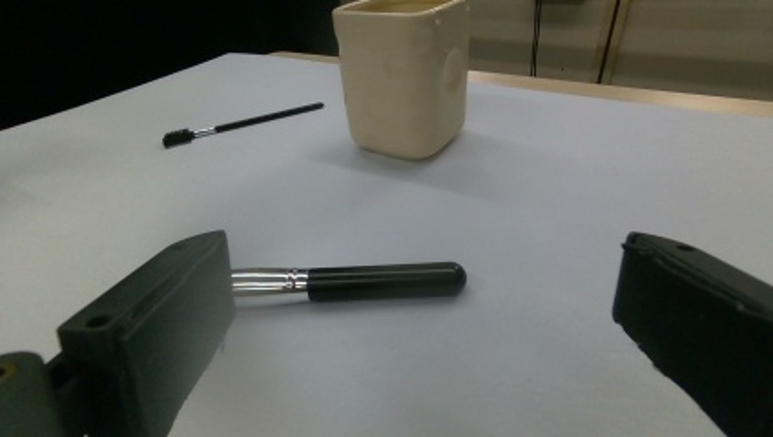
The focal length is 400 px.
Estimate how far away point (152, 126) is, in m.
0.43
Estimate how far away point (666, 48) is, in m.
1.21
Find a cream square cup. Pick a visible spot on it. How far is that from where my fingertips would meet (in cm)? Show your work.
Where the fingertips would meet: pixel (417, 240), depth ≈ 11.2 cm
Cream square cup: pixel (403, 37), depth ≈ 25.4 cm
Ahead = object depth - fingertip depth = 25.4 - 11.2 = 14.2 cm
Right of the fingertips ≈ 0.3 cm
Down from the fingertips ≈ -12.2 cm
Total distance = sqrt(ahead^2 + right^2 + down^2) = sqrt(14.2^2 + 0.3^2 + (-12.2)^2) = 18.7 cm
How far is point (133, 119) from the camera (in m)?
0.45
